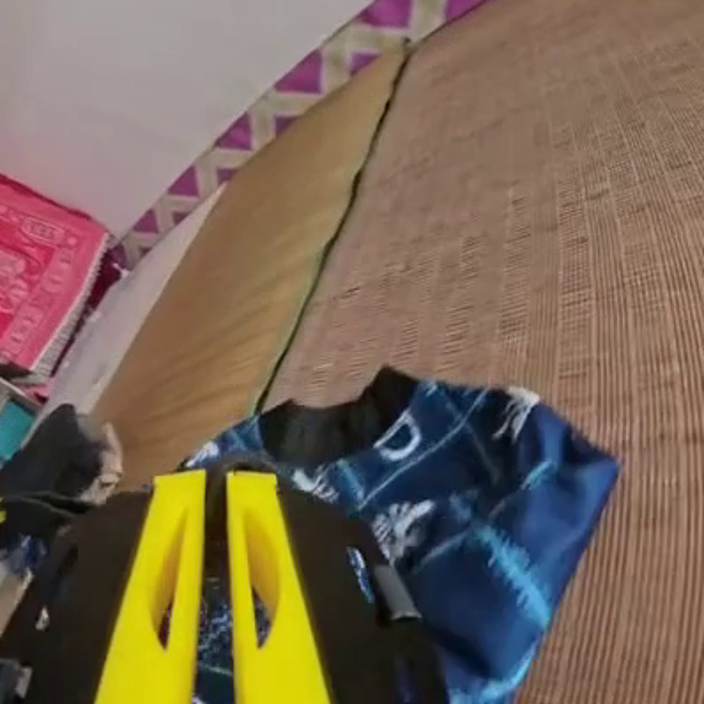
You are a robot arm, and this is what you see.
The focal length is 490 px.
Between the spot at (473, 446) and the spot at (190, 213), what's the distance (inches)? Answer in JSON.
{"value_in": 152}
Between the spot at (321, 352) and the spot at (204, 197), what's the distance (inches)? Answer in JSON.
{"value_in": 125}
Between the spot at (138, 101) and the spot at (374, 382), what's the distance (inches)? Answer in JSON.
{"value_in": 135}
Would you say the spot at (190, 213) or the spot at (374, 382) is farther from the camera? Answer in JSON.
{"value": "spot at (190, 213)"}
Find the depth of the spot at (473, 446). Use inches. Answer in JSON.
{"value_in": 26}
Depth of the spot at (204, 197) from the viewer (inches)? Answer in JSON.
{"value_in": 151}
